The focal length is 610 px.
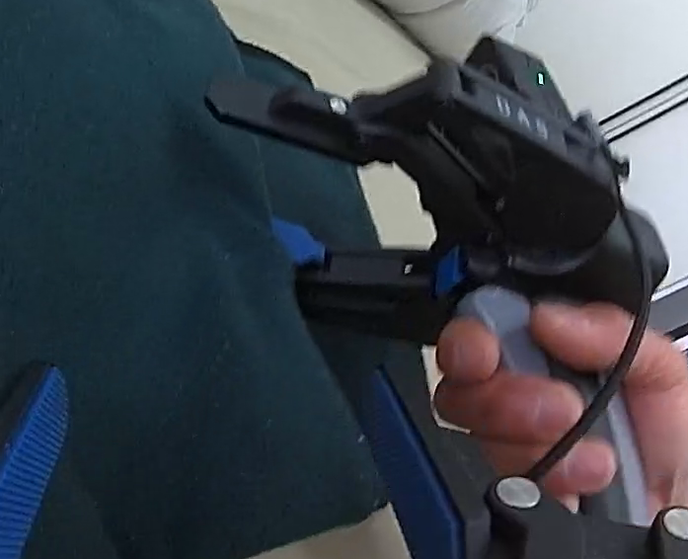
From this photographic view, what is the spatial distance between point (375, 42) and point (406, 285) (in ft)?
1.41

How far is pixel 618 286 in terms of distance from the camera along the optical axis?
0.19 meters

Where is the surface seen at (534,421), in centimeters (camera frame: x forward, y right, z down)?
(17.0, 5.7, 4.2)

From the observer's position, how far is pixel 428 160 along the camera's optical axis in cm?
17.2

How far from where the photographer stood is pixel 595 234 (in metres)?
0.18

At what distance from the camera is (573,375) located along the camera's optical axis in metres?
0.18

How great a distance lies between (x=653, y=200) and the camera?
4.955 feet

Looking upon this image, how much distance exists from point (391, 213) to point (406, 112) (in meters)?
0.23

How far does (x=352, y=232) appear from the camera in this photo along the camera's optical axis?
0.31 metres

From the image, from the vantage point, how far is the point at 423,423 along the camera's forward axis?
0.10m

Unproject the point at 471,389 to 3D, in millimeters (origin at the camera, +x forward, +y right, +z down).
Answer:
(179, 39, 34)

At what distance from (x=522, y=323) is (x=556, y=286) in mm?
18

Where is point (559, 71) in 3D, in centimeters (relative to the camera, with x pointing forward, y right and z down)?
(159.2, 64.4, -56.7)

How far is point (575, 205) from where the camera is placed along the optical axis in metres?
0.17

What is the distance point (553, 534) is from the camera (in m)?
0.07

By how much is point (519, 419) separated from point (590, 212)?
65 millimetres
